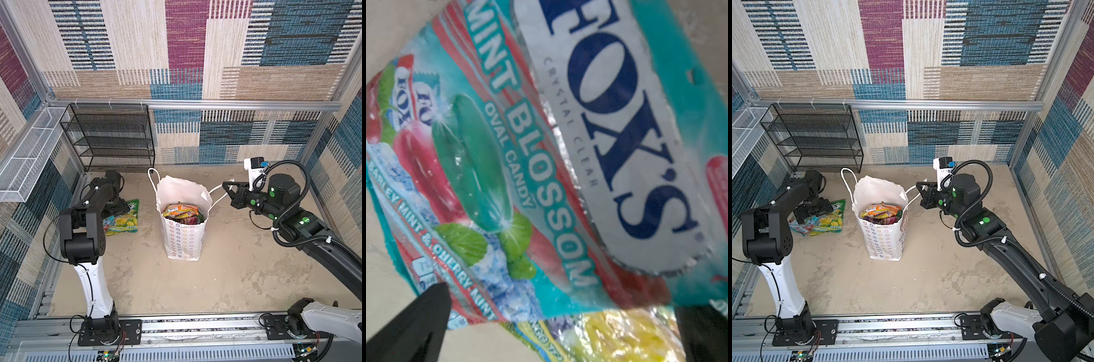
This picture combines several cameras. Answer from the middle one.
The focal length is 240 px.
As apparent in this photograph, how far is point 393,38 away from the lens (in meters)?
0.12

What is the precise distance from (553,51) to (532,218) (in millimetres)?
52

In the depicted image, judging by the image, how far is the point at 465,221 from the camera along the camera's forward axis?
0.334 ft

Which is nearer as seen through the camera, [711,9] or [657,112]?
[657,112]

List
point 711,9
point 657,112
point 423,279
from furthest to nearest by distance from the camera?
point 423,279, point 711,9, point 657,112

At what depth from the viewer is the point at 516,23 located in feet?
0.23

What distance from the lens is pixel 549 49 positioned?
2.70 inches

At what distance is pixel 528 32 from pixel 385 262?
0.548 ft

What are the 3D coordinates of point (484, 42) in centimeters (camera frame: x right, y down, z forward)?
(-2.1, -4.3, 7.7)

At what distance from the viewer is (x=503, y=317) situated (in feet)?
0.36

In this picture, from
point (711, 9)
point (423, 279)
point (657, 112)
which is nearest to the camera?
point (657, 112)

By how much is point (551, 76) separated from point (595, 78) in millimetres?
13

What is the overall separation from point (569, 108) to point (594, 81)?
0.01 meters

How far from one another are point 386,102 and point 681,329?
5.87 inches

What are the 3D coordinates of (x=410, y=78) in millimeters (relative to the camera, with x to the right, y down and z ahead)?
(-54, -38, 95)

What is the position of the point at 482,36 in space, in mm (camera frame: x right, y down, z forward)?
(-21, -45, 76)

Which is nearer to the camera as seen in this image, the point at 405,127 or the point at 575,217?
the point at 575,217

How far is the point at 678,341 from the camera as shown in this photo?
102mm

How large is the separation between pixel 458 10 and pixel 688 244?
102 millimetres

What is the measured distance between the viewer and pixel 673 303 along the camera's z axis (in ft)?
0.25

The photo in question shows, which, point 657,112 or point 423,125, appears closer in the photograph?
point 657,112

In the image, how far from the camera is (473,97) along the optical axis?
8.3cm

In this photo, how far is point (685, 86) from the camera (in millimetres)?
65
